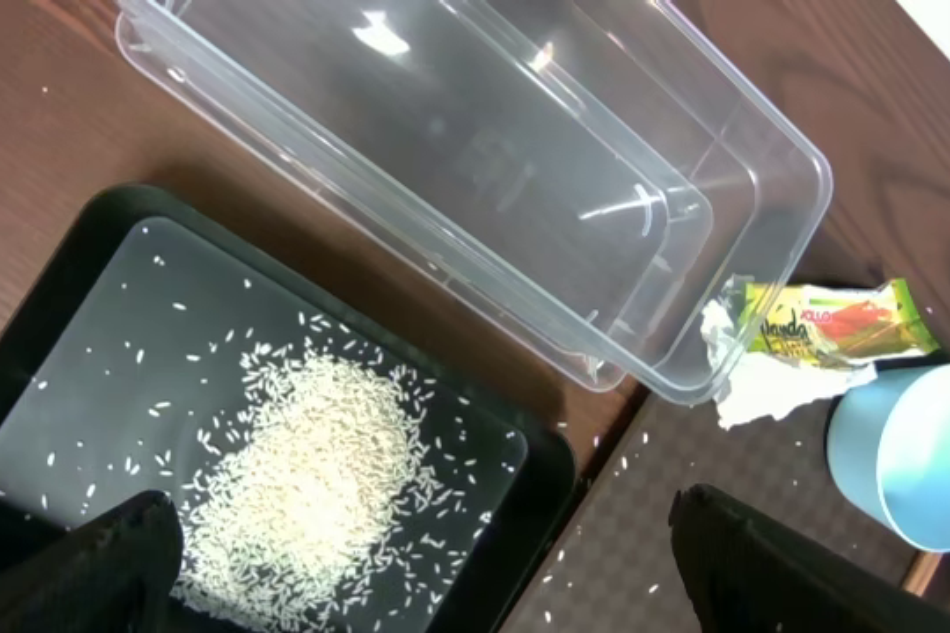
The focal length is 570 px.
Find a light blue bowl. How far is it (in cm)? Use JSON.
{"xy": [928, 472], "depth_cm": 39.1}
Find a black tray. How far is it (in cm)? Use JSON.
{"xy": [58, 396], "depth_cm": 27.4}
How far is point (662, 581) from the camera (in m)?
0.363
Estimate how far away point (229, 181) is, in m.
0.291
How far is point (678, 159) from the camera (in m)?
0.326
